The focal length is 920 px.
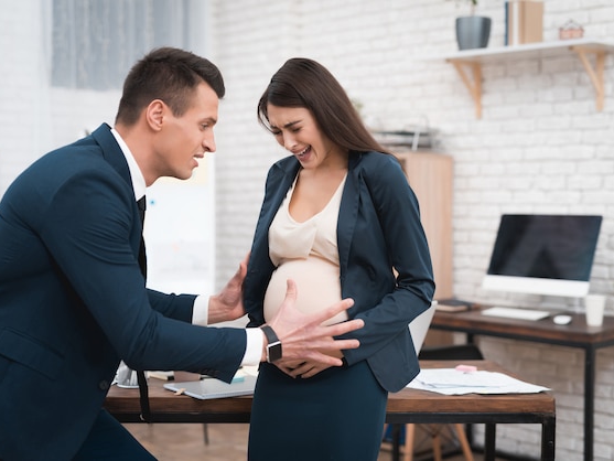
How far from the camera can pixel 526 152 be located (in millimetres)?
4710

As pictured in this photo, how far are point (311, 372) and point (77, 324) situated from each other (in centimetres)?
56

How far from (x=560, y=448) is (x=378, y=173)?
9.59ft

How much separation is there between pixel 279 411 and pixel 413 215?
0.56 metres

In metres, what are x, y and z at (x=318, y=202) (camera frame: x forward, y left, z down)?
(2.30, -0.03, -0.07)

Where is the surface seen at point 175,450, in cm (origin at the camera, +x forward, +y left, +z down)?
(475, 67, 113)

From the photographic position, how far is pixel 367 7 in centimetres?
549

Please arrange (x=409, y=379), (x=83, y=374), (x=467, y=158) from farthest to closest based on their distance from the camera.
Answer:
(x=467, y=158) → (x=409, y=379) → (x=83, y=374)

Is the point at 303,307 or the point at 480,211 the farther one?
the point at 480,211

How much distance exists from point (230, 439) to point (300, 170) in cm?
294

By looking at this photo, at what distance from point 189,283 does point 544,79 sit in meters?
2.32

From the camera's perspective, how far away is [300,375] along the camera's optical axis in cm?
218

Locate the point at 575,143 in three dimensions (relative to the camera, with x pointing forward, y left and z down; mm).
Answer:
(4513, -1319, -424)

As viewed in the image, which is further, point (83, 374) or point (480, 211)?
point (480, 211)

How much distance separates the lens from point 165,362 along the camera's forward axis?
1865 millimetres

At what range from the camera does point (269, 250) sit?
7.70ft

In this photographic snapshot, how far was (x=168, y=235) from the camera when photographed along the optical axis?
5.38m

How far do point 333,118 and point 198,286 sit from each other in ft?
11.2

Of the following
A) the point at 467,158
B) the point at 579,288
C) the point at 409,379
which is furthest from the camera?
the point at 467,158

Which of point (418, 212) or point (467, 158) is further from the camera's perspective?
point (467, 158)

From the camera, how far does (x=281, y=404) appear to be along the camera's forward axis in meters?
2.19

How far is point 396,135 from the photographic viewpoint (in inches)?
196

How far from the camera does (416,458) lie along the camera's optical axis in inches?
181
